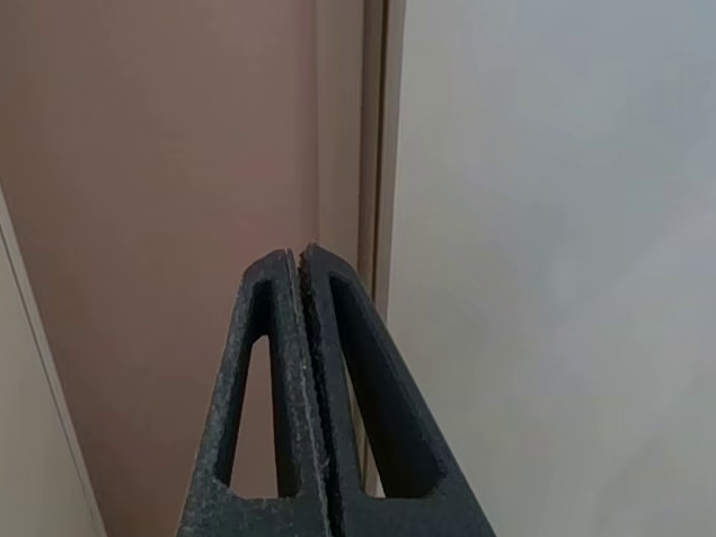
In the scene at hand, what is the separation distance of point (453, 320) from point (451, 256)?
68mm

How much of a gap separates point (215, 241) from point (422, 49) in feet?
0.785

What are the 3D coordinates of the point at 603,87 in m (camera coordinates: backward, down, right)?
(-0.562, -0.127, 0.170)

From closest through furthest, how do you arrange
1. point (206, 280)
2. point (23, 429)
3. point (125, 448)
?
point (23, 429) → point (206, 280) → point (125, 448)

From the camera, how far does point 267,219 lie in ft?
2.081

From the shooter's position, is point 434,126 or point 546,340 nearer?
point 434,126

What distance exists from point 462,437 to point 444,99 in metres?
0.354

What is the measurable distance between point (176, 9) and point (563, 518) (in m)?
0.670

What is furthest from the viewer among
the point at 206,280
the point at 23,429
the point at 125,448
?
the point at 125,448

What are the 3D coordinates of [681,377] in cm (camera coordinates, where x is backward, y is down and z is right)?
(-74.4, 10.4, 29.9)

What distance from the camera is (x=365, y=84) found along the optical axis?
1.806 ft

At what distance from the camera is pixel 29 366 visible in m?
0.500

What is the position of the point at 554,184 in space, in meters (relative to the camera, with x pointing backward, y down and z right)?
(-0.600, -0.063, 0.146)

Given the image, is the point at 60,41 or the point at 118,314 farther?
the point at 118,314

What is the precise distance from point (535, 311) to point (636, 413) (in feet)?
0.601

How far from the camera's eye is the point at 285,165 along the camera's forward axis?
609mm

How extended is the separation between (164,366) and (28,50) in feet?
1.056

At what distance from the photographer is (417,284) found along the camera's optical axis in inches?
24.97

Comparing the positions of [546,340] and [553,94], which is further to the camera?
[546,340]

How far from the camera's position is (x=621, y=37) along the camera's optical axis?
1.779 ft

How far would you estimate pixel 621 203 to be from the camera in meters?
0.620

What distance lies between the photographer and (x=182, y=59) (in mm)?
552

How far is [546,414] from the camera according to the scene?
748 mm
